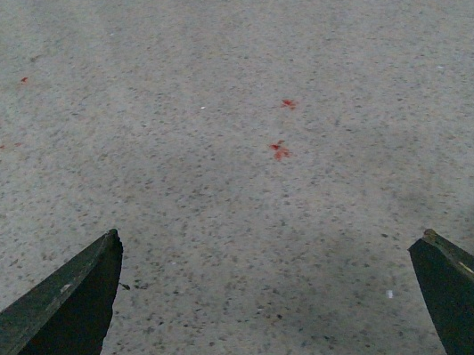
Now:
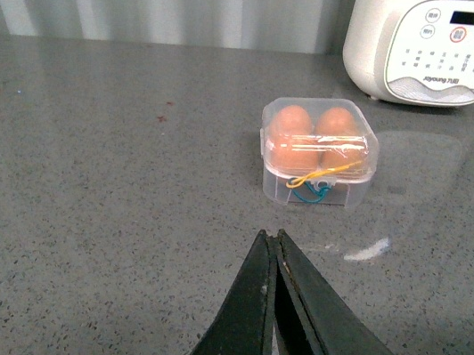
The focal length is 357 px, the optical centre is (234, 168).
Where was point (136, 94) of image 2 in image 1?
[230, 81]
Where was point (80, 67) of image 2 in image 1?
[138, 14]
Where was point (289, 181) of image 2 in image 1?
out of view
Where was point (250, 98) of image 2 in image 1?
[438, 82]
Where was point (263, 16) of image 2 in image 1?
out of view
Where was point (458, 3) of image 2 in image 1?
out of view
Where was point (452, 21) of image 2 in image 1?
out of view
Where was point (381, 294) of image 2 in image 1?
out of view
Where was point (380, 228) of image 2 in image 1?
out of view
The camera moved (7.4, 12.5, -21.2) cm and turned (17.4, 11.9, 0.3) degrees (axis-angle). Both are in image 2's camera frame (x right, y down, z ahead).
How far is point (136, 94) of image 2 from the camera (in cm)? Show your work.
Same point in image 1: (230, 81)
Lens distortion: small
With the camera's turn undone = (230, 81) rotated by (-17.4, -11.9, -0.3) degrees = (155, 191)
Disparity in y = 191 − 94 = 97 px
Pixels from centre = 191 − 168 = 23 px
Depth = (focal length × move down − pixels from centre × move ahead) / disparity = (357 × 12.5 − 23 × (-21.2)) / 97 = (4462.5 − (-487.6)) / 97 = 4950.1 / 97 = 51.0 cm
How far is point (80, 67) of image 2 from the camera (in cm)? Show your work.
Same point in image 1: (138, 14)
Lens distortion: small
With the camera's turn undone = (138, 14) rotated by (-17.4, -11.9, -0.3) degrees = (63, 125)
Disparity in y = 125 − 67 = 58 px
Pixels from centre = 125 − 168 = -43 px
Depth = (focal length × move down − pixels from centre × move ahead) / disparity = (357 × 12.5 − (-43) × (-21.2)) / 58 = (4462.5 − 911.6) / 58 = 3550.9 / 58 = 61.2 cm
